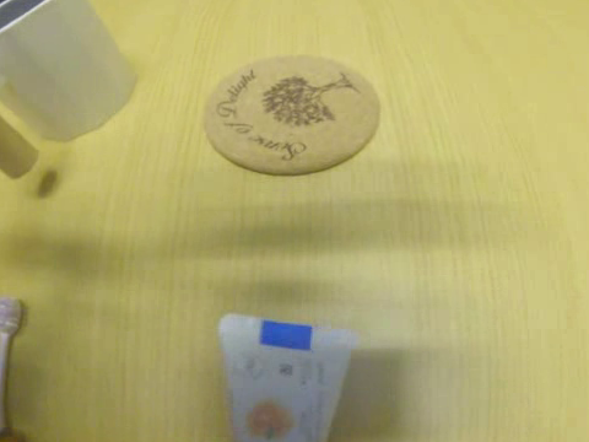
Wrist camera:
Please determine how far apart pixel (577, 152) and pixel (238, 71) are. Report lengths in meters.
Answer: 0.201 meters
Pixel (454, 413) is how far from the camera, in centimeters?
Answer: 12.7 centimeters
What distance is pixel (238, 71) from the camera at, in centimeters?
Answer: 21.6 centimeters
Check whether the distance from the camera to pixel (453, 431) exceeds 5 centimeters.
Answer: yes
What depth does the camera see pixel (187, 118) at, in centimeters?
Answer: 20.5 centimeters
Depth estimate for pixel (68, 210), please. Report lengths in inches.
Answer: 7.3 inches
